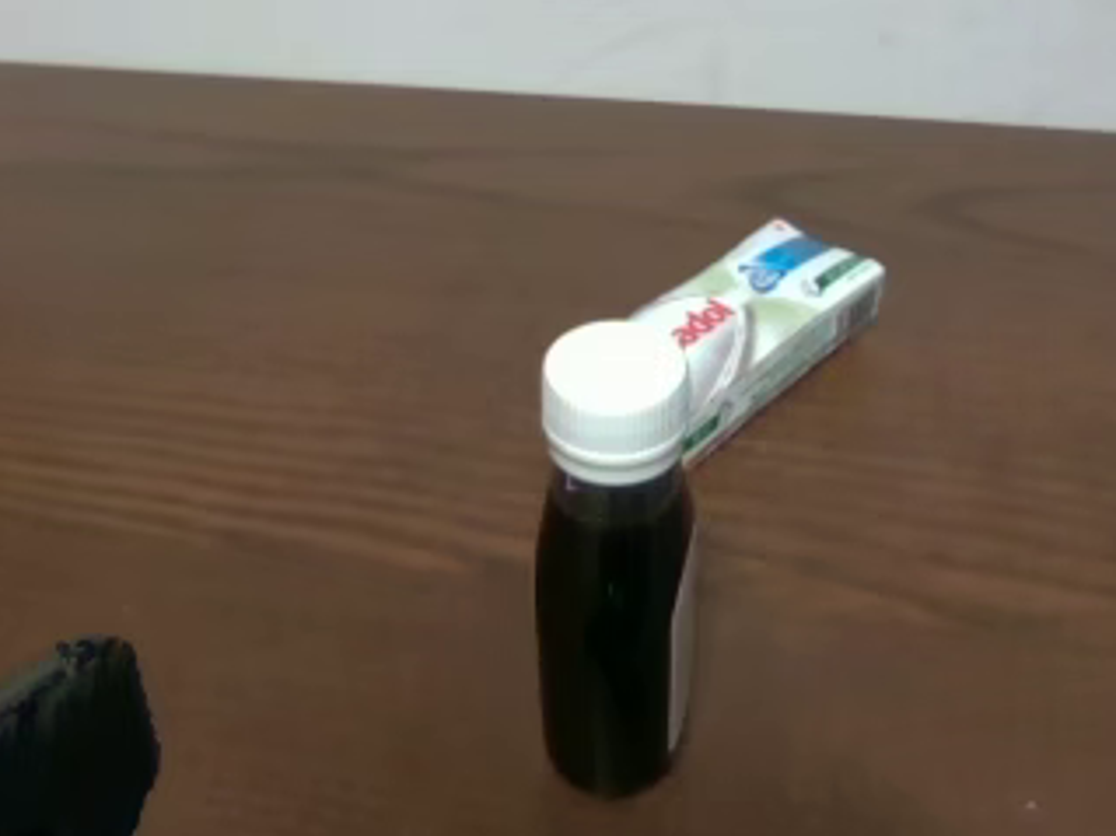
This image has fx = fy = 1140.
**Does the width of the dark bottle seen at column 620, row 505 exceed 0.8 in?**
Yes.

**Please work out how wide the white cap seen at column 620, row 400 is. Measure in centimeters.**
2.9 cm.

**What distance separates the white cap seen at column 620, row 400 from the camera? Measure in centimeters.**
22.6 cm.

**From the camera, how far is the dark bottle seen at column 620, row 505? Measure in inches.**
9.2 in.

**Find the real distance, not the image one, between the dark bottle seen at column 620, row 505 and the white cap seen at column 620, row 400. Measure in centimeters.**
2.3 cm.

